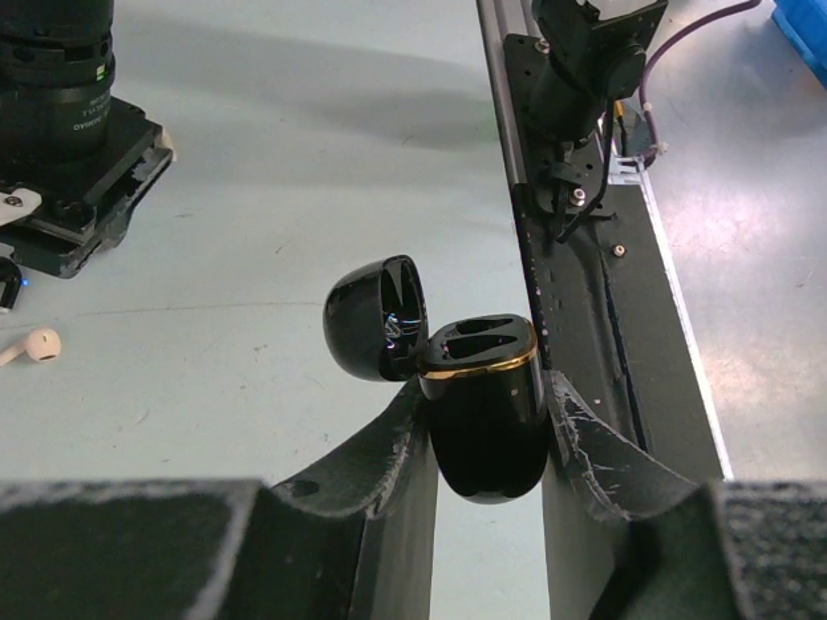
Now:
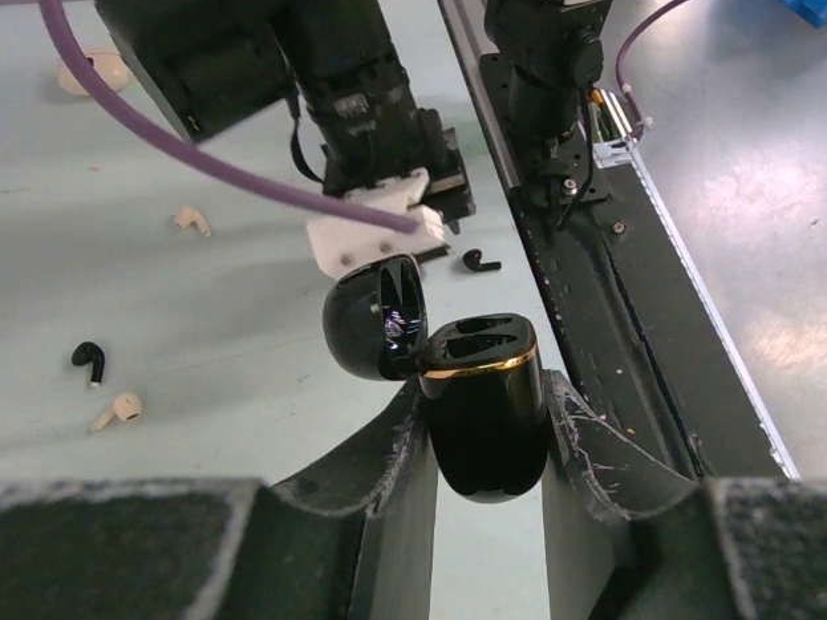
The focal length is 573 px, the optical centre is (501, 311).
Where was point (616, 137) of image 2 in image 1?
[628, 155]
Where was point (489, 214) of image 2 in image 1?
[489, 207]
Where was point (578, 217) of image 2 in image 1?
[581, 230]
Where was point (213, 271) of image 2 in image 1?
[172, 204]
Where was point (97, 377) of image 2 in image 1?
[8, 302]
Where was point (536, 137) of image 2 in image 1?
[553, 136]
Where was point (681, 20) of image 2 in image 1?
[704, 49]
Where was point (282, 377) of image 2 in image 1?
[235, 343]
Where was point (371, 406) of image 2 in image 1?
[332, 393]
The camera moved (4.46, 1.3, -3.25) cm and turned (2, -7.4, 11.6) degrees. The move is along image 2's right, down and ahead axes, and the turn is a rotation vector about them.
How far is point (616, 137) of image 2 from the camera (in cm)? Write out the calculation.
Match in image 1: (628, 155)
Lens distortion: small
Corrected for the turn = (628, 155) rotated by (-2, 7.4, -11.6) degrees = (673, 141)
Parallax in x = 673 - 616 = 57 px
Pixels from centre = 673 - 501 = 172 px
Depth = (focal length * move right - pixels from centre * move ahead) / parallax = (573 * 4.46 - 172 * (-3.25)) / 57 = (2555.58 - (-559)) / 57 = 3114.58 / 57 = 54.6 cm
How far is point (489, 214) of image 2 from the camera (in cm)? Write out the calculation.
Match in image 1: (489, 207)
Lens distortion: small
Corrected for the turn = (489, 207) rotated by (-2, 7.4, -11.6) degrees = (544, 224)
Parallax in x = 544 - 489 = 55 px
Pixels from centre = 544 - 501 = 43 px
Depth = (focal length * move right - pixels from centre * move ahead) / parallax = (573 * 4.46 - 43 * (-3.25)) / 55 = (2555.58 - (-139.75)) / 55 = 2695.33 / 55 = 49.0 cm
